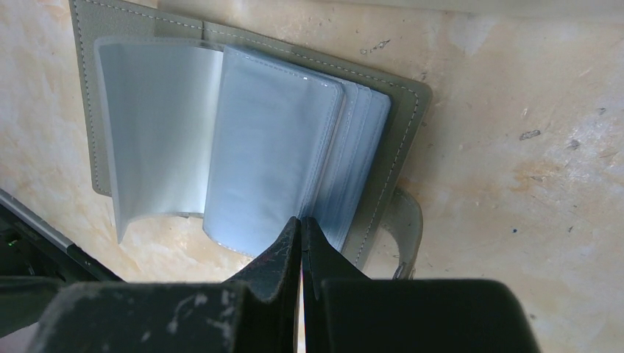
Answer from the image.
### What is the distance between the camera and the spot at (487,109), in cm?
11.0 centimeters

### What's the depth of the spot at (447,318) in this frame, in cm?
3.2 centimeters

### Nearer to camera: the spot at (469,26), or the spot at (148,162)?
The spot at (469,26)

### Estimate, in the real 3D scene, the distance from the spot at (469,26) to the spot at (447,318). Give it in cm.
10.5 centimeters

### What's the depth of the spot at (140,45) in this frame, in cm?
12.6 centimeters

